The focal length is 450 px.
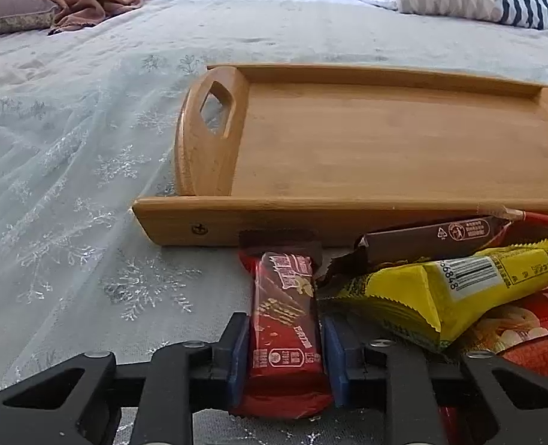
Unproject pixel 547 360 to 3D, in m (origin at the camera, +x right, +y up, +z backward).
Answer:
(0.083, -0.043, -0.114)

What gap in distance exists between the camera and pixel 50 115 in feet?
1.108

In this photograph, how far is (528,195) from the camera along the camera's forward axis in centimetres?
24.7

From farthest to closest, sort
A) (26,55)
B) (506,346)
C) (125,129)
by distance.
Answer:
(26,55) > (125,129) > (506,346)

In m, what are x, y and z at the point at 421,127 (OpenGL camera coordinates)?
(0.113, 0.073, -0.326)

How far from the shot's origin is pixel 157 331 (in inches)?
6.74

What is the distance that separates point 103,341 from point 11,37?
104.1cm

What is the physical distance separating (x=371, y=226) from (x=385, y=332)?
0.239 feet

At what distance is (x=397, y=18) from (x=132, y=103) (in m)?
0.759

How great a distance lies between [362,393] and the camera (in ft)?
0.310

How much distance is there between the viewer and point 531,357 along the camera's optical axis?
0.115 metres

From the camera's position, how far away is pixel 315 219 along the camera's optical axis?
0.205 m

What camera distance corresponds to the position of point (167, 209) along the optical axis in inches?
8.06

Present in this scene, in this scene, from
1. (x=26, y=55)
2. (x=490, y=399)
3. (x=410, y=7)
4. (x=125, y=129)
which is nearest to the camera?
(x=490, y=399)

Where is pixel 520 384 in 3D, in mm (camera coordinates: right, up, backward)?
(51, -34, -79)

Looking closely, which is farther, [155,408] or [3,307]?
[3,307]

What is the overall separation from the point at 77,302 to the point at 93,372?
10.3 centimetres

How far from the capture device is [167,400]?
7.7 centimetres

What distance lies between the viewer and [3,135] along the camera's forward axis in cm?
31.6

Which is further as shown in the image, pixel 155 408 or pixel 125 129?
pixel 125 129

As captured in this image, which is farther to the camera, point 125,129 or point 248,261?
point 125,129

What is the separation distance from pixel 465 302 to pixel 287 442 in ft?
0.230

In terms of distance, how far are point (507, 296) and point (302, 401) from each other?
0.240ft
